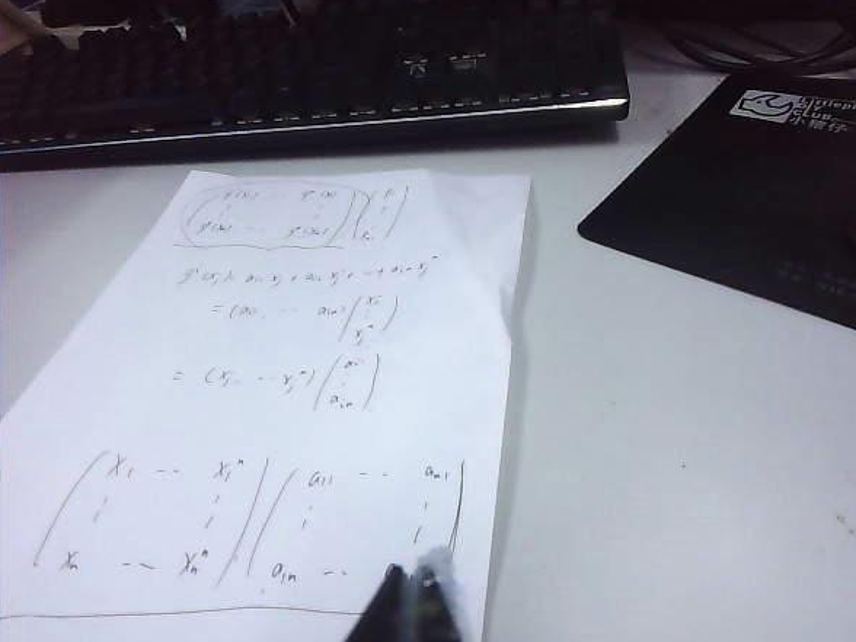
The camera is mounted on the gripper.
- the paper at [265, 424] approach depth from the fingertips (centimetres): 13.8
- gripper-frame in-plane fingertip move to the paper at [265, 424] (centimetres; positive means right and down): -7.6, 9.2
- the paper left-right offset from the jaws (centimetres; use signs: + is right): -7.6
